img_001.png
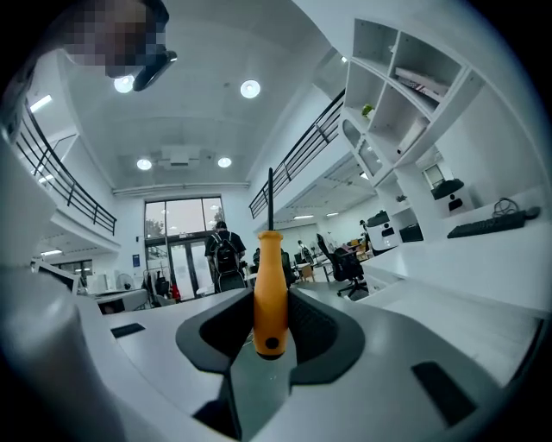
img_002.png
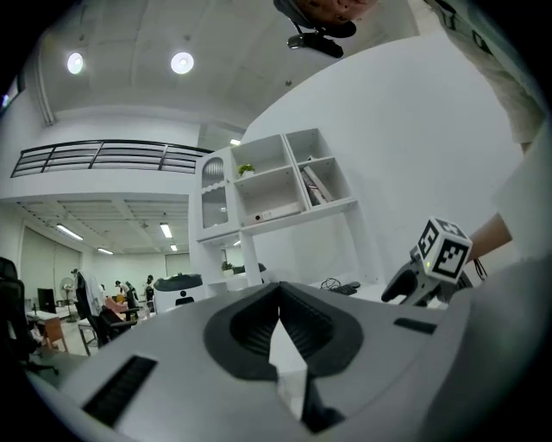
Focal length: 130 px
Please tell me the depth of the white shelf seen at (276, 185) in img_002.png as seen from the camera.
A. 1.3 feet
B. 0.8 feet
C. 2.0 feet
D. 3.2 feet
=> D.
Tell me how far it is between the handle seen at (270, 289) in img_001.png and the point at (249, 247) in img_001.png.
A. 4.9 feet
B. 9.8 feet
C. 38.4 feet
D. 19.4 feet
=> D.
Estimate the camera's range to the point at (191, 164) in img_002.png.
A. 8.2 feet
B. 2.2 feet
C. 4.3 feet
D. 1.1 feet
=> A.
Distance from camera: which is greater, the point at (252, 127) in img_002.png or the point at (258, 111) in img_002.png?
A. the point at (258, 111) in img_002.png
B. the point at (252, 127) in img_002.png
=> A.
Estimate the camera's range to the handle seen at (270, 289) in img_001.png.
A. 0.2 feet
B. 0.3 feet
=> B.
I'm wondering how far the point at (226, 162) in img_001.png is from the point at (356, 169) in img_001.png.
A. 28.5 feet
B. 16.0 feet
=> B.
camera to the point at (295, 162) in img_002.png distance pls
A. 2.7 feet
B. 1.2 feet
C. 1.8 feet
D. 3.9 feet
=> A.
